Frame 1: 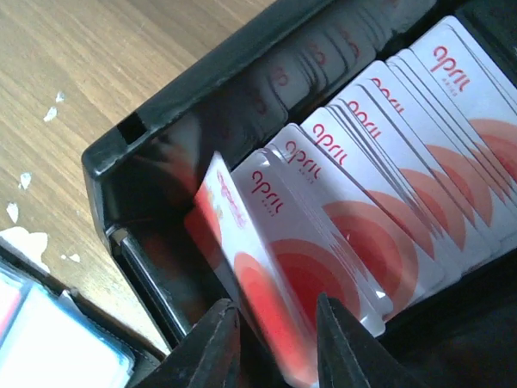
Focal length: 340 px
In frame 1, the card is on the right.
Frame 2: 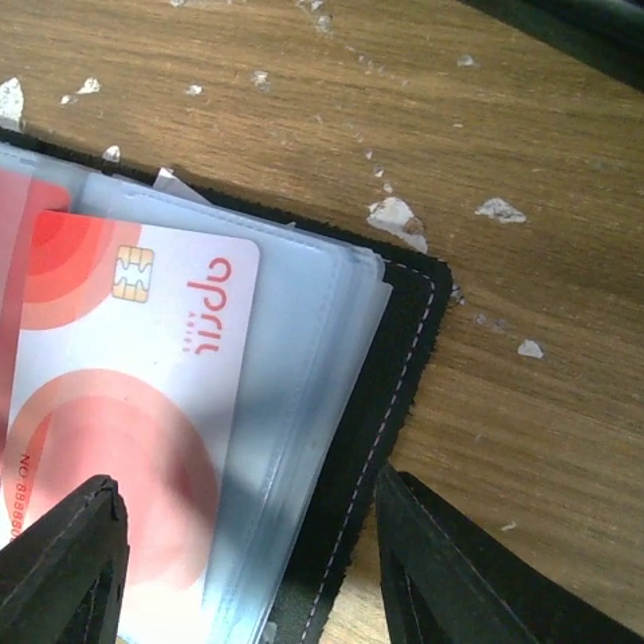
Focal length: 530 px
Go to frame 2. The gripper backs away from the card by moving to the right.
